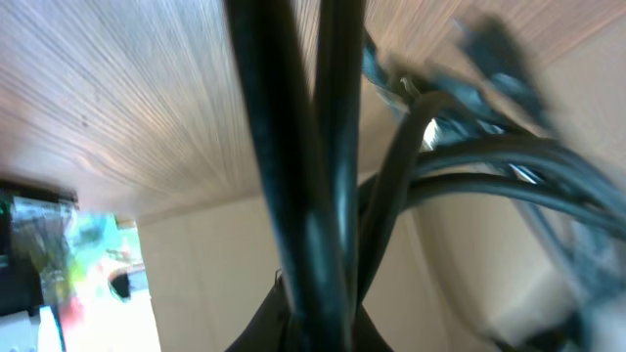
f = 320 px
Q: Is the surface at (534, 258) out past 200 millimeters from the camera?
A: Yes
Q: Is the surface at (528, 259) out past 800 millimeters from the camera?
A: No
Q: Is the surface at (387, 198) out past 60 millimeters from the camera?
A: Yes
Q: Is the surface at (195, 39) out past 100 millimeters from the camera?
A: Yes
Q: Is the surface at (100, 156) out past 230 millimeters from the camera?
A: Yes
Q: Is the surface at (129, 213) out past 300 millimeters from the camera?
A: Yes
Q: Is the surface at (520, 23) nearer than 500 millimeters to the camera or not?
A: Yes
Q: The surface at (520, 23) to the surface at (129, 213), how far in millimeters?
A: 782
